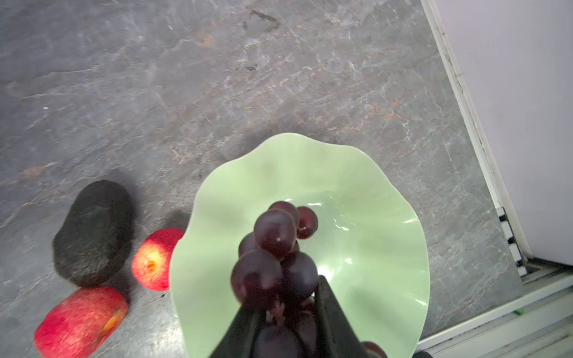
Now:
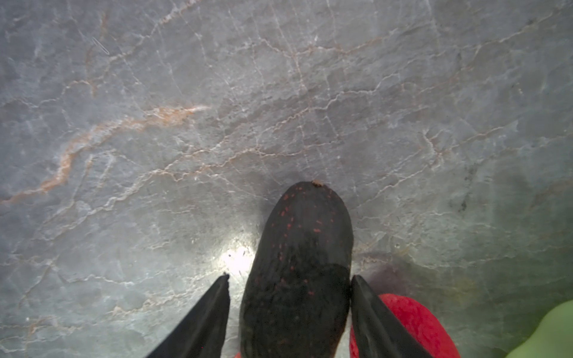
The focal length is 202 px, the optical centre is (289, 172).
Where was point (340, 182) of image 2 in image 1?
[134, 181]
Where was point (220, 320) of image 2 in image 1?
on the gripper
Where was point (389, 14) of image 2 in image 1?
[142, 103]
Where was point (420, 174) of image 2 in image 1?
[174, 167]
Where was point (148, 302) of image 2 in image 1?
[20, 291]
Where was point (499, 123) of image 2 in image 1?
[204, 135]
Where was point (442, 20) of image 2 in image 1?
[166, 101]
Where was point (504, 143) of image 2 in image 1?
[209, 143]
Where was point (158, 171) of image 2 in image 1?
[27, 203]
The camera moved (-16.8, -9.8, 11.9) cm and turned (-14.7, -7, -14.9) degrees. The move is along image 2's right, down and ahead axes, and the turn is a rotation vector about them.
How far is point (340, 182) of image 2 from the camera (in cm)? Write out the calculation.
Same point in image 1: (134, 181)
Lens distortion: small
Corrected for the turn = (134, 181) rotated by (14.7, 7, 14.9) degrees = (173, 94)
Disparity in x = 173 − 340 = -167 px
Pixels from centre = 173 − 289 = -116 px
Depth = (focal length × move right − pixels from centre × move ahead) ÷ disparity = (202 × (-16.8) − (-116) × 11.9) ÷ (-167) = (-3393.6 − (-1380.4)) ÷ (-167) = -2013.2 ÷ (-167) = 12.1 cm
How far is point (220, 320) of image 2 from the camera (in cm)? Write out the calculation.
Same point in image 1: it moves with the camera, so can't triangulate
Depth by eye ≈ 8.2 cm
